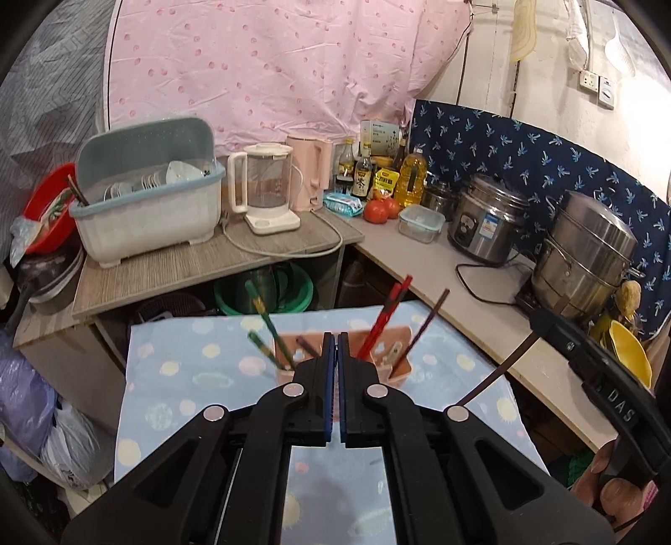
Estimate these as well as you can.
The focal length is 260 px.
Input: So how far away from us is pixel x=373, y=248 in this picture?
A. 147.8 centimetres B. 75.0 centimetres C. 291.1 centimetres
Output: B
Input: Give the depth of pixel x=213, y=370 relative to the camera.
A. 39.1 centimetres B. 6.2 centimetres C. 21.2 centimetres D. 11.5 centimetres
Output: A
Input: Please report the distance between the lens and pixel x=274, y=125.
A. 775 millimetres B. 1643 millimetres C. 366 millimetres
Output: A
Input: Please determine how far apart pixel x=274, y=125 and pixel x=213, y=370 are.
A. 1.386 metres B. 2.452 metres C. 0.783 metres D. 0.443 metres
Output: C
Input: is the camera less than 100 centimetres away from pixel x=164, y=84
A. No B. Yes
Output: B
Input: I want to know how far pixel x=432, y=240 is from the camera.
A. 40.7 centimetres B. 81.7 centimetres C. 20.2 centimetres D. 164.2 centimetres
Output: B
